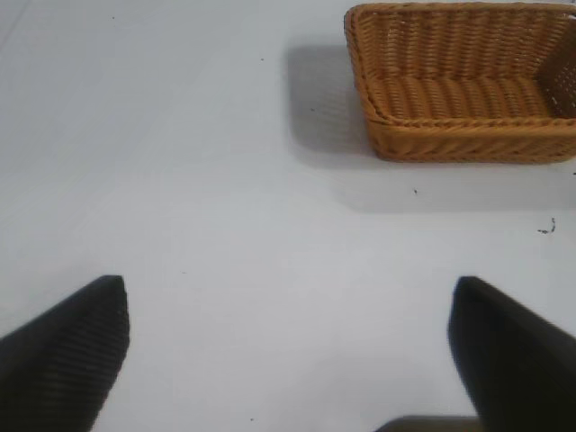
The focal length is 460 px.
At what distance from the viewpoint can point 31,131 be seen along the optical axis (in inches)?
16.87

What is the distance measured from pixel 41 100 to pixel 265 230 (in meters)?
0.26

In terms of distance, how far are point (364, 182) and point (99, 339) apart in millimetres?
337

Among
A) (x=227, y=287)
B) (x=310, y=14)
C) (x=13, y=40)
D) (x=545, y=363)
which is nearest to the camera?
(x=545, y=363)

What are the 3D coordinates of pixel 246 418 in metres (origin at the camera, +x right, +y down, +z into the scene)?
(-0.031, 0.138, 0.301)

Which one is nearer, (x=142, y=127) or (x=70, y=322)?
(x=70, y=322)

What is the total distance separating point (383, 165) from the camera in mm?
435

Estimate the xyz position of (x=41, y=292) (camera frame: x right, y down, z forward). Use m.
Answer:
(-0.183, 0.065, 0.341)

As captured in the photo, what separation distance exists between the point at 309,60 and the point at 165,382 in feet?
1.19

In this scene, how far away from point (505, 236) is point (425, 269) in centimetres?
8.3

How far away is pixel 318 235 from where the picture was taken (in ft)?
1.26

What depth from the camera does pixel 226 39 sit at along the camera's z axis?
530 mm

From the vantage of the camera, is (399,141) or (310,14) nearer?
(399,141)

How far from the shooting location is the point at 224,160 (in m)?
0.43

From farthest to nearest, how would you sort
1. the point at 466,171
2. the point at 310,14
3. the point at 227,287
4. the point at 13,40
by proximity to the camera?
1. the point at 310,14
2. the point at 13,40
3. the point at 466,171
4. the point at 227,287

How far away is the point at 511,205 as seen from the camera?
417 mm

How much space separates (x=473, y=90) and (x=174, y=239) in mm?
346

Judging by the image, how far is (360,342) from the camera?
33.5 centimetres

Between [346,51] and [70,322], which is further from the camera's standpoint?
[346,51]

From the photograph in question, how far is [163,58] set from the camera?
501 millimetres

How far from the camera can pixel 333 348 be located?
331mm

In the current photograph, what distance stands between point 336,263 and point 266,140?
0.470 ft

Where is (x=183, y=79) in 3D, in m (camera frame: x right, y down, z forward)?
(-0.115, -0.129, 0.485)
